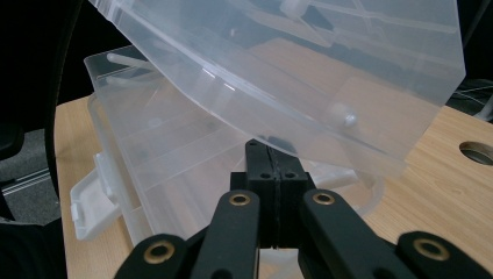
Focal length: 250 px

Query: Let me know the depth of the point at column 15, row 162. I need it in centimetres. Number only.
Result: 136.4
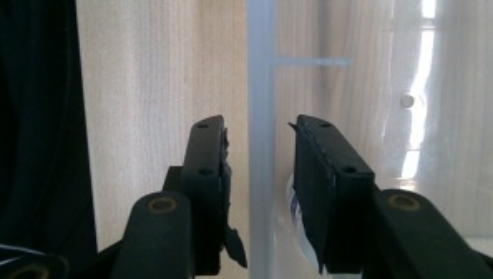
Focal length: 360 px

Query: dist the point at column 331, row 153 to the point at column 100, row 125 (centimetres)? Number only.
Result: 13.5
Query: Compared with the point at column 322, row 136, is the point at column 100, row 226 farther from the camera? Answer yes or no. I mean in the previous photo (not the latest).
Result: Yes.
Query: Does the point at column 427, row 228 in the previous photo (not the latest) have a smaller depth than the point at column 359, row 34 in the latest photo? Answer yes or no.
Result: No.
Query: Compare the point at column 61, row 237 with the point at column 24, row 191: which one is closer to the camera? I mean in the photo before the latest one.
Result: point at column 61, row 237
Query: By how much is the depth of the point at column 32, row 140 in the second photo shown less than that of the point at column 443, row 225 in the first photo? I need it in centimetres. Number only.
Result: 8.6
